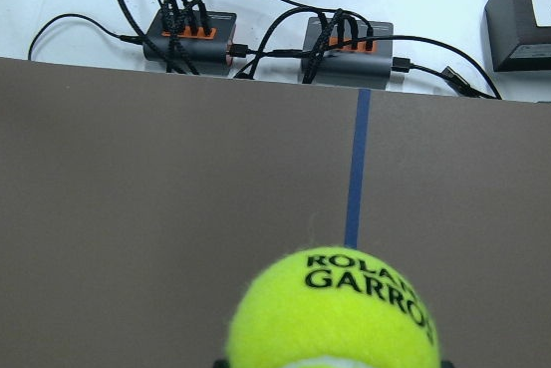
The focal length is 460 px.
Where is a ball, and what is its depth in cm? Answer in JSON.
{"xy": [329, 308], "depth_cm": 13.3}
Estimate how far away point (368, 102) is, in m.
0.386
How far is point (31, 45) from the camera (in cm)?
54.4
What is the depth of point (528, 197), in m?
0.356
